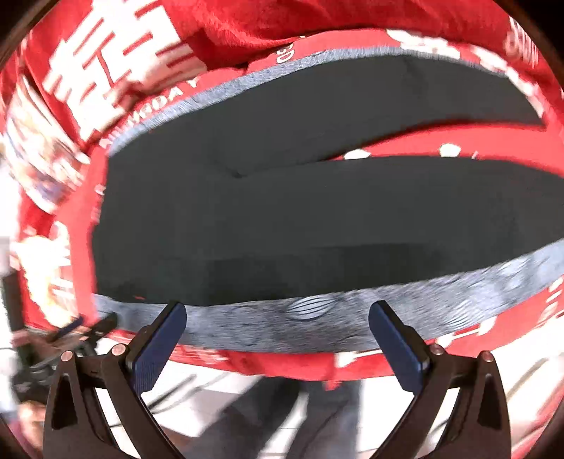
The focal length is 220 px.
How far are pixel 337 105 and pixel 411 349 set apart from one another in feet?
0.750

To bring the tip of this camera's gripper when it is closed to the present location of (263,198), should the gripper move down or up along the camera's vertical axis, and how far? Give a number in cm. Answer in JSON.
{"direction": "up", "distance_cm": 7.3}

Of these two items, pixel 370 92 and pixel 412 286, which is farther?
pixel 370 92

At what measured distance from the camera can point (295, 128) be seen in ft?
0.662

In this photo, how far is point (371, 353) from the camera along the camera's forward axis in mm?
166

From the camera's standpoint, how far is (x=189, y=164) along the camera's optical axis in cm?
22.6

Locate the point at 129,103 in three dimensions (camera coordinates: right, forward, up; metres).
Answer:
(-0.318, 0.317, 0.292)

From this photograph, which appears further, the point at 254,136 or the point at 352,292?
the point at 254,136

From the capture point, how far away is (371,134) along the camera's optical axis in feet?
0.591

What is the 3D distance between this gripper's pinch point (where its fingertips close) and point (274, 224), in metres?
0.073

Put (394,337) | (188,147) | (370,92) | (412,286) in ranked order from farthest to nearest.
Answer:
(188,147)
(370,92)
(412,286)
(394,337)

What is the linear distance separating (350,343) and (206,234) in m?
0.165

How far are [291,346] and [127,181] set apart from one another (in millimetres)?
306

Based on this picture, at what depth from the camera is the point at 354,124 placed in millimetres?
186

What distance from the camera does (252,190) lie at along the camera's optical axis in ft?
0.640

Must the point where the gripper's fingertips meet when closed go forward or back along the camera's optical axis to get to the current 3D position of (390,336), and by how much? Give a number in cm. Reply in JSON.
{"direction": "back", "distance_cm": 4.6}

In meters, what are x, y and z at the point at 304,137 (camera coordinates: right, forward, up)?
(0.026, 0.197, 0.101)

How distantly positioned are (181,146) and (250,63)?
211 mm

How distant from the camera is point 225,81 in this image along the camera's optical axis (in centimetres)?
28.8

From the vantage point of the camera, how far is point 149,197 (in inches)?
9.06

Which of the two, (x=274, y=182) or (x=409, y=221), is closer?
(x=409, y=221)

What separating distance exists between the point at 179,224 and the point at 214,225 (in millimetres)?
42

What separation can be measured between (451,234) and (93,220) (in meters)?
0.509

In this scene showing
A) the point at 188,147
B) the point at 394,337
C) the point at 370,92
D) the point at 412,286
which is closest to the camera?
the point at 394,337

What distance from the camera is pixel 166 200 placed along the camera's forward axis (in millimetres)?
220

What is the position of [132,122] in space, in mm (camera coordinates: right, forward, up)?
(-296, 322, 239)

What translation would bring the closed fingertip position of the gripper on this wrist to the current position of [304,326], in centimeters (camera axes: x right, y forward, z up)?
(2.2, 4.5, -3.8)
